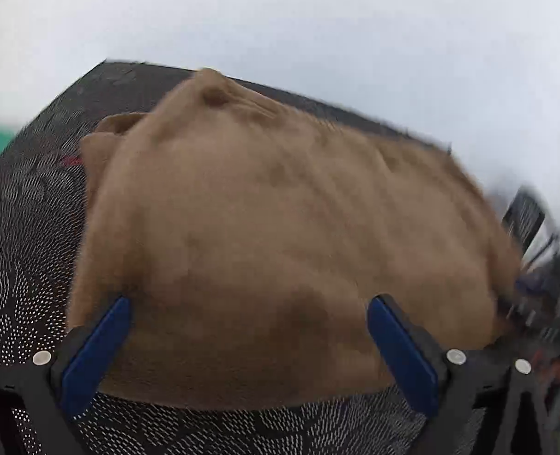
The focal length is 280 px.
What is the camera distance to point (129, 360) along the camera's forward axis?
0.348ft

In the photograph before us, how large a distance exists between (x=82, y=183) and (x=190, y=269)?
0.477ft

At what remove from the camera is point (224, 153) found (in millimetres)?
196

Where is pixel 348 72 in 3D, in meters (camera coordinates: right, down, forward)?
(0.142, -0.301, 0.489)

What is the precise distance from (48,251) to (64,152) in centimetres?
11.6

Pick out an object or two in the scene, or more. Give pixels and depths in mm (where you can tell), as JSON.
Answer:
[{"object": "brown fleece garment", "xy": [277, 240], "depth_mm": 164}, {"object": "dark dotted mat", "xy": [1, 268]}]

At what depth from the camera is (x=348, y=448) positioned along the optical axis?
0.427 ft

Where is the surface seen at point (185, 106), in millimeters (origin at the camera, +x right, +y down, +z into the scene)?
(-82, -107, 224)

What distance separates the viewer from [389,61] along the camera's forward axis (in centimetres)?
47.7

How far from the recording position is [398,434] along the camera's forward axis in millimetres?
140

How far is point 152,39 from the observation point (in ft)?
1.25

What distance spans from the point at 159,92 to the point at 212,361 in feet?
1.13

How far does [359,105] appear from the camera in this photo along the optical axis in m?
0.55

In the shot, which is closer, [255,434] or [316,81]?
[255,434]

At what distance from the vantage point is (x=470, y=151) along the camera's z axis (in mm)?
696

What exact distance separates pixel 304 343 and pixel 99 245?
0.12 meters

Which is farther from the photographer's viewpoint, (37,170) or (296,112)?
(296,112)

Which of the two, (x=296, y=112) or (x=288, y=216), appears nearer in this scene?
(x=288, y=216)
